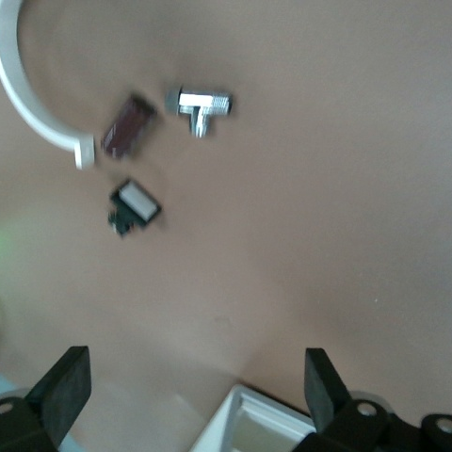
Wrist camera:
**Question:** If the metal T-piece at (201, 104) tows the brown block at (128, 127) behind it, which way is the pair heading in the image, left or right?
**Answer:** right

**Question:** If the metal T-piece at (201, 104) is towed to the left on screen, is it being pulled toward the brown block at (128, 127)?
**Answer:** yes

